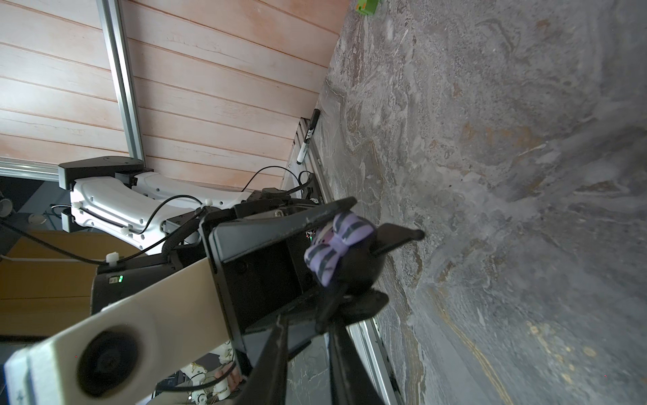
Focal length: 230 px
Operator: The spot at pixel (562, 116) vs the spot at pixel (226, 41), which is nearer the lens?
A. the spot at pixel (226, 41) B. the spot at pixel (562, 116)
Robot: B
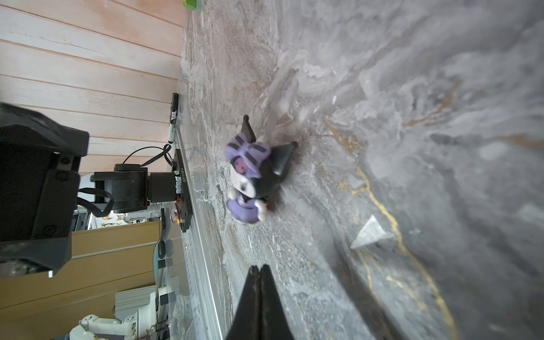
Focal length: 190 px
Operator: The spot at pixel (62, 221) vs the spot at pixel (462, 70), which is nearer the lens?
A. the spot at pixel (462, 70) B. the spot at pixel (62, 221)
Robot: A
